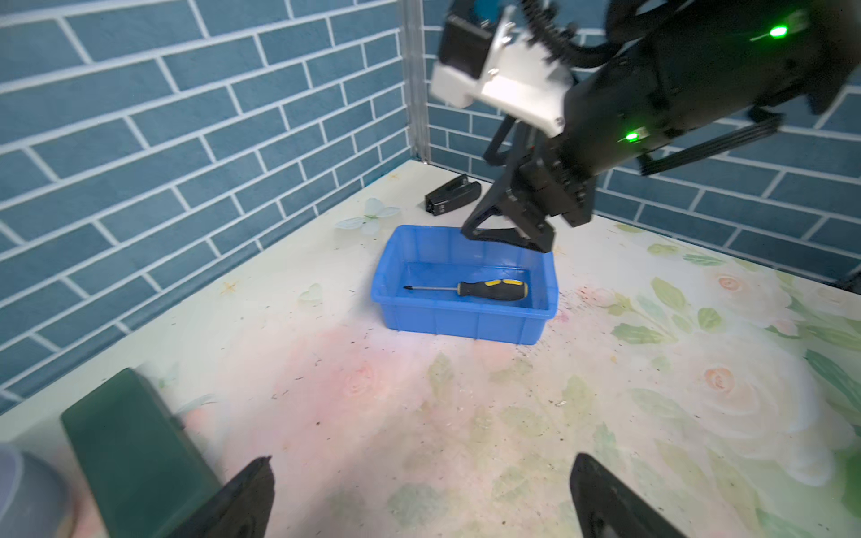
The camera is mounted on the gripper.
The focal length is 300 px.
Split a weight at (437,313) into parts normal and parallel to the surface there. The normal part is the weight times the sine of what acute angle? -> 6 degrees.
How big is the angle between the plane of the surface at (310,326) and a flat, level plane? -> 0 degrees.
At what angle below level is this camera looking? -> 43 degrees.
